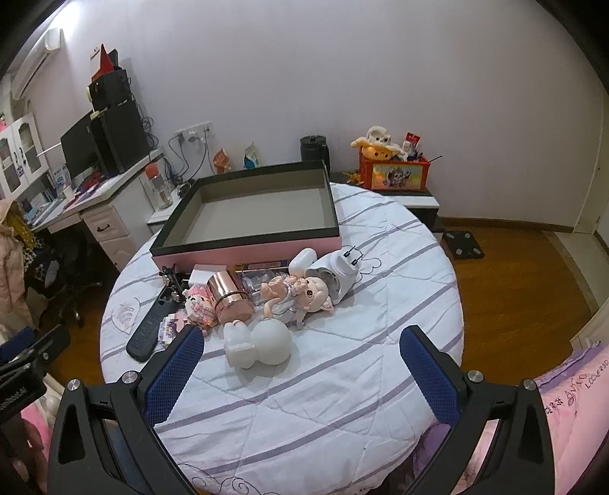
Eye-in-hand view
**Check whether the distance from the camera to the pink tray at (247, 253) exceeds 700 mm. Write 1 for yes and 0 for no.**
0

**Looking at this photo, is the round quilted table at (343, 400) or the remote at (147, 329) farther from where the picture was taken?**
the remote

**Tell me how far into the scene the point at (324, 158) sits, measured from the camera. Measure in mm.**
1024 mm

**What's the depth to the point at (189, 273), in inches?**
12.8 in

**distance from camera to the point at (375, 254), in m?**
0.317 m

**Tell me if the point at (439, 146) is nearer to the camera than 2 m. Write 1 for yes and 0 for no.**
1

